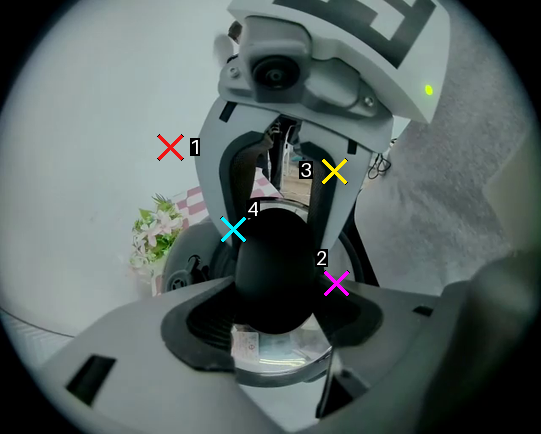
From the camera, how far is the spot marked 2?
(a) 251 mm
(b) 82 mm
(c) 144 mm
b
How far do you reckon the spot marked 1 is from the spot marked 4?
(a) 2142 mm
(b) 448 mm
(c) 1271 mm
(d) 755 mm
d
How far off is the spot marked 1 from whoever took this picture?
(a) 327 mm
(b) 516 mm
b
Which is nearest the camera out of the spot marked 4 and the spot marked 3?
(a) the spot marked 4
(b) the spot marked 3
b
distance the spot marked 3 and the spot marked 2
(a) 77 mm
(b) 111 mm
a
